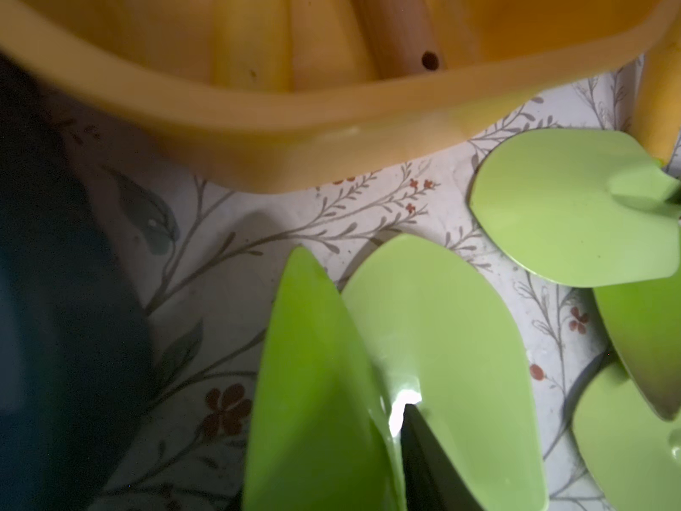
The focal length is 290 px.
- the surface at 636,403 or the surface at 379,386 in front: the surface at 379,386
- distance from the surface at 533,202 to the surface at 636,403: 10.0 centimetres
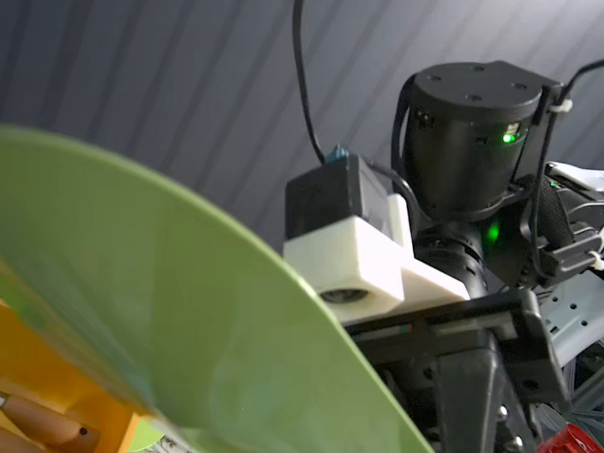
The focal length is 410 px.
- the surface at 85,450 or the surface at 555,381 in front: the surface at 555,381
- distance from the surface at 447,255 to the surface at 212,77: 47.1 centimetres
